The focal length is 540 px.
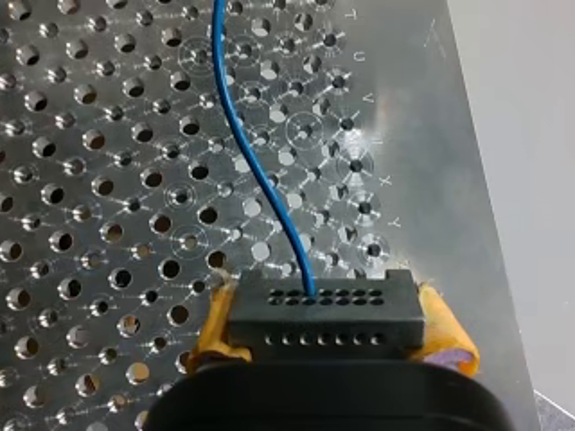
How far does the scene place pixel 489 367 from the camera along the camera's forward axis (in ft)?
0.805

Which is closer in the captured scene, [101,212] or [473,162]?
[101,212]

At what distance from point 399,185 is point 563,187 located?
8.9 cm

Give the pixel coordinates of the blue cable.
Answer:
(248,153)

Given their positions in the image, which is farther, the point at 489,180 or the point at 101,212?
the point at 489,180

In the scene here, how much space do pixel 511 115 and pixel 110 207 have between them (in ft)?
0.643

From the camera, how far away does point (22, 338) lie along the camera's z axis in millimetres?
225

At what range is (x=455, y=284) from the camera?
24.8cm

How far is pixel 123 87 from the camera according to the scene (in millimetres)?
241

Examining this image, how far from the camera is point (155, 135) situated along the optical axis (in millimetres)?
240

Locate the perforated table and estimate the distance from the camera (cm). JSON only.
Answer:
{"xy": [42, 180], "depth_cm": 23.3}

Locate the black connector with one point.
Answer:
(326, 311)

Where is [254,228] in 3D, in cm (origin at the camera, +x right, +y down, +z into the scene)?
(-1.5, 0.6, 24.0)

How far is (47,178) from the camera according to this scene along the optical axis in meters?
0.233

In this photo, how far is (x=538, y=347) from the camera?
262 millimetres

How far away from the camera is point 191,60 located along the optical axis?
24.6cm

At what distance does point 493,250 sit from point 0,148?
0.222 meters

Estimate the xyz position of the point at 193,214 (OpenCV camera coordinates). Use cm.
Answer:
(-4.1, 0.0, 23.8)

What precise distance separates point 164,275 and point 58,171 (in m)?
0.062
